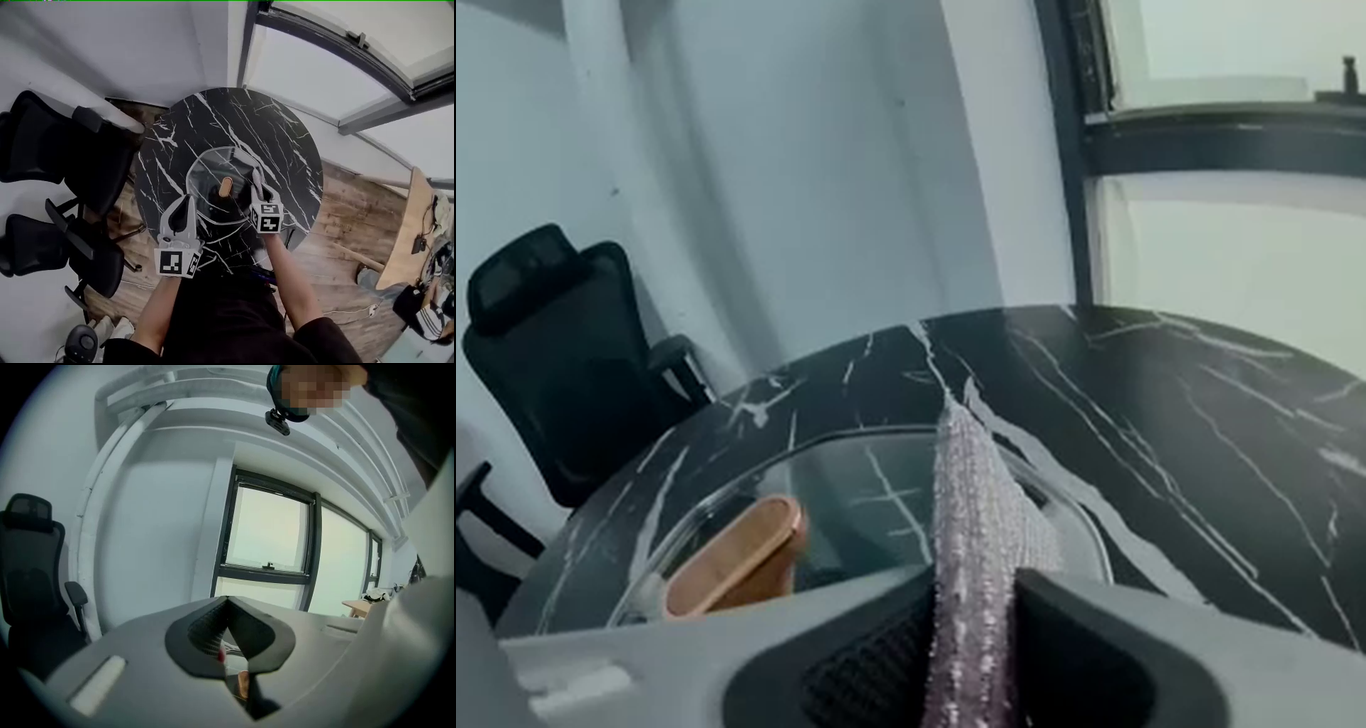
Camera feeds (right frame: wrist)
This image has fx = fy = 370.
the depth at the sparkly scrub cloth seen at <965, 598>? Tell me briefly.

About 0.090 m from the camera.

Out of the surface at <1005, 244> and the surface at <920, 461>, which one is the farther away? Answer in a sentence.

It's the surface at <1005, 244>.

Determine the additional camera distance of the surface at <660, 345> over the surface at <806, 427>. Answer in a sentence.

Depth difference is 0.408 m.

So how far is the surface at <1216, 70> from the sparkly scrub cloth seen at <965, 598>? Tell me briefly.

Estimated: 0.767 m.

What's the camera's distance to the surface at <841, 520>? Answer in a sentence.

The camera is 0.236 m from the surface at <841, 520>.

